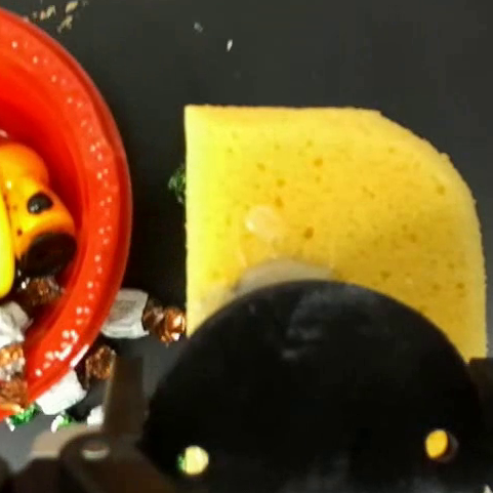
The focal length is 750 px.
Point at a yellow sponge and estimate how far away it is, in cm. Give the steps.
Position in the image: (325, 189)
Endpoints: (187, 229), (480, 234)
Size in pixels = √((480 − 187)² + (234 − 229)²) = 293 px
Real size ≈ 6.5 cm
Distance from the camera = focal length × real size ÷ size in pixels = 750 × 6.5 ÷ 293 = 16.6 cm
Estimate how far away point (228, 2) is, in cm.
33.1
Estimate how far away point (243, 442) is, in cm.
14.2
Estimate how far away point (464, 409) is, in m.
0.145
